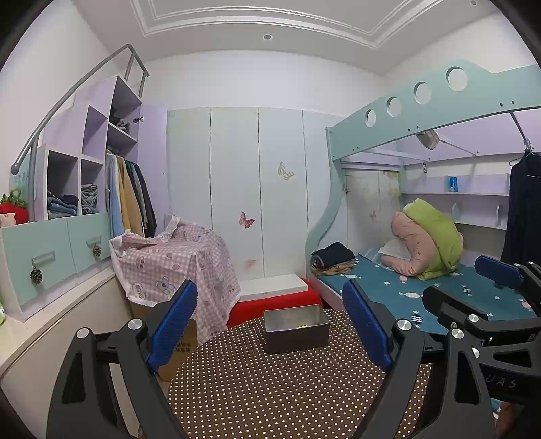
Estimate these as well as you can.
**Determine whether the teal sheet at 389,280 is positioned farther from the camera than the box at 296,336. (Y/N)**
Y

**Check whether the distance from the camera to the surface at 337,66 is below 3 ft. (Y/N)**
N

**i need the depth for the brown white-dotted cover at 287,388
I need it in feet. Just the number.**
1.0

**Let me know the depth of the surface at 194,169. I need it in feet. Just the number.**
5.1

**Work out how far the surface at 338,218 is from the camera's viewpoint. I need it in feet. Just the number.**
6.1

